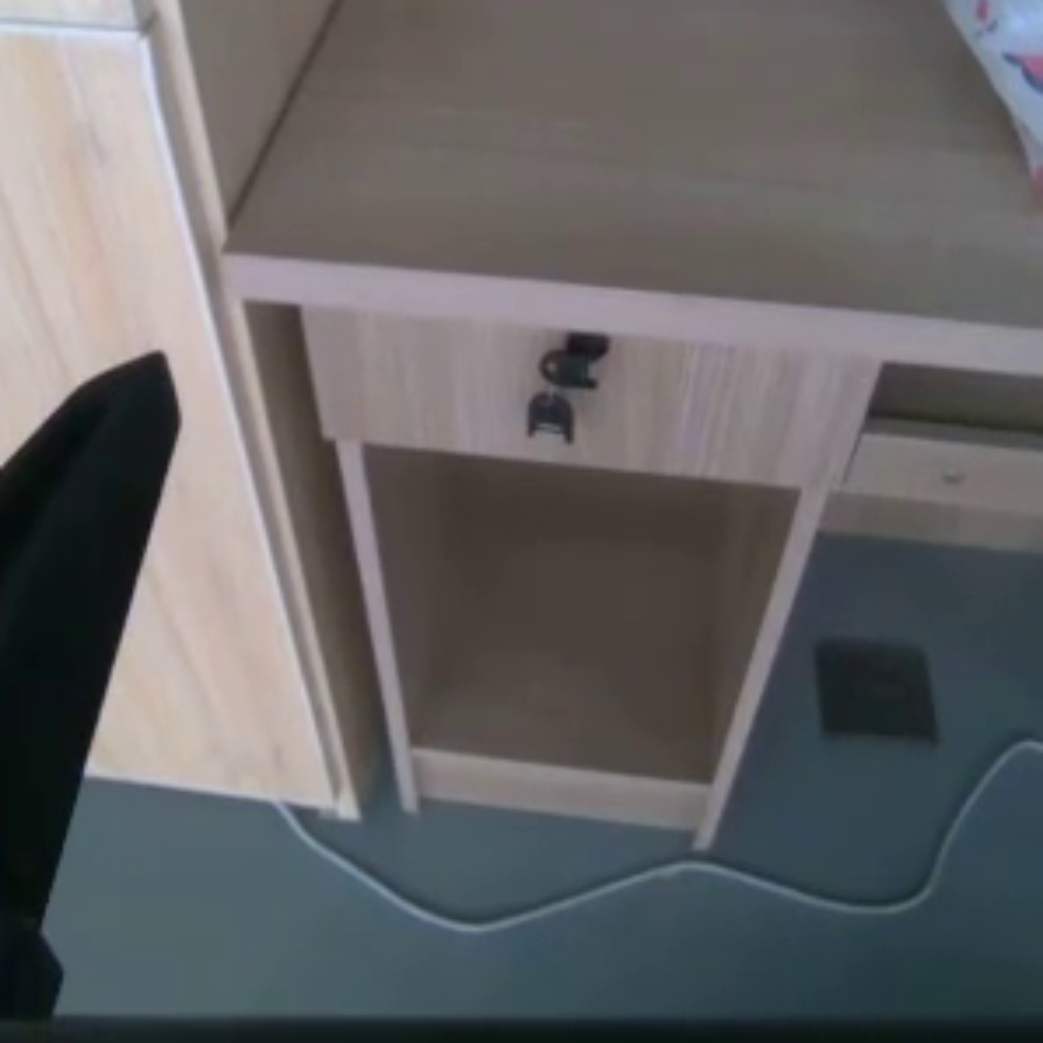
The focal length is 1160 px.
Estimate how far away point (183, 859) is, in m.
0.99
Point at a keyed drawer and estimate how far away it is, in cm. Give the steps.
Location: (701, 411)
Endpoints: (318, 376), (858, 424)
Size in the image = √((858 − 318)² + (424 − 376)²) = 542 px
Physical size ≈ 27.4 cm
Depth = focal length × physical size ÷ size in the image = 1160 × 27.4 ÷ 542 = 58.6 cm
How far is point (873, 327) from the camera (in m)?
0.51
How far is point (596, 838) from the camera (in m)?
1.01
